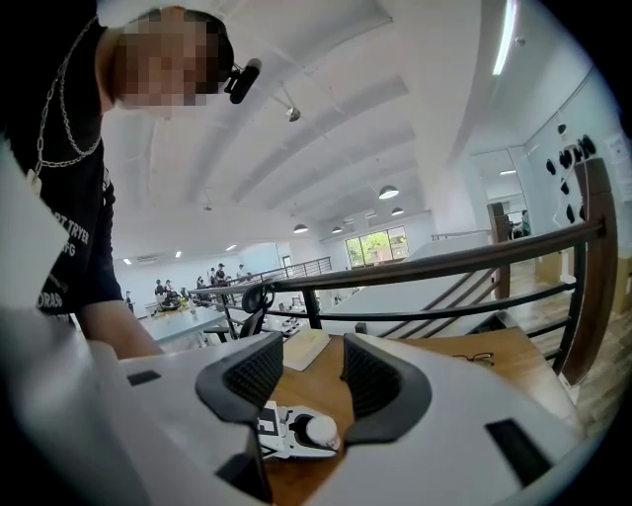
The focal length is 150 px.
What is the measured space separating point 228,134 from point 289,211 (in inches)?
157.65

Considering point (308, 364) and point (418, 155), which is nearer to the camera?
point (308, 364)

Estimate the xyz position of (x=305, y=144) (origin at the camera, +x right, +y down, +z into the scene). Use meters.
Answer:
(-0.219, -2.511, 2.823)

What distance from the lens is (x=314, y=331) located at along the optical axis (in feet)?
2.173

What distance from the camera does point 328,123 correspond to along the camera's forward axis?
2.385 meters

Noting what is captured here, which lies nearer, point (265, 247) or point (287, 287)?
point (287, 287)

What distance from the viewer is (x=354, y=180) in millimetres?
4661

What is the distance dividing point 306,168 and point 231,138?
221.3 centimetres

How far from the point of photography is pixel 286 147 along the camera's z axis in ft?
9.695

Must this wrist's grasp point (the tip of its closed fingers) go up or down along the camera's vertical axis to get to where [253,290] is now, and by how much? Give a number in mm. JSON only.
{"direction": "down", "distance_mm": 109}

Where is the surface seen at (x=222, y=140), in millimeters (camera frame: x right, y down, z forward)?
(-1769, -2243, 2131)

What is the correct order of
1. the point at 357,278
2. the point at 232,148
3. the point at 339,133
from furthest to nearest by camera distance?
the point at 339,133 > the point at 232,148 > the point at 357,278

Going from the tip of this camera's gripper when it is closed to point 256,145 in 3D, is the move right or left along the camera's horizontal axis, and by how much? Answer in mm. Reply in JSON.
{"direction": "left", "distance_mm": 1262}

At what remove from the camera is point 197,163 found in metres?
2.381

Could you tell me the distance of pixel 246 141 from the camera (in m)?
2.425

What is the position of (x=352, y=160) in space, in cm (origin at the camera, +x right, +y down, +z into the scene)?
(103.1, -276.8, 371.2)

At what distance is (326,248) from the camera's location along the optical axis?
20.019 ft

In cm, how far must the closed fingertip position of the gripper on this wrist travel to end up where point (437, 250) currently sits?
207.5

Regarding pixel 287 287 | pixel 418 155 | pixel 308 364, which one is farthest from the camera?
pixel 418 155

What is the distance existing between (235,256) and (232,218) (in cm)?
142.6

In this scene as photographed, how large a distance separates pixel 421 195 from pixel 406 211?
935mm

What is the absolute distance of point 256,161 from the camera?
3.151 meters

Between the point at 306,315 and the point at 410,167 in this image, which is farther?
the point at 410,167

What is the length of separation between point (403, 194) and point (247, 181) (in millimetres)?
5570

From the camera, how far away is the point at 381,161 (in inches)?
149.89

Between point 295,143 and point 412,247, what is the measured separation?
5.212m

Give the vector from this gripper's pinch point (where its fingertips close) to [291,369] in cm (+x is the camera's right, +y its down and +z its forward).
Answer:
(-8.0, 35.3, 36.5)
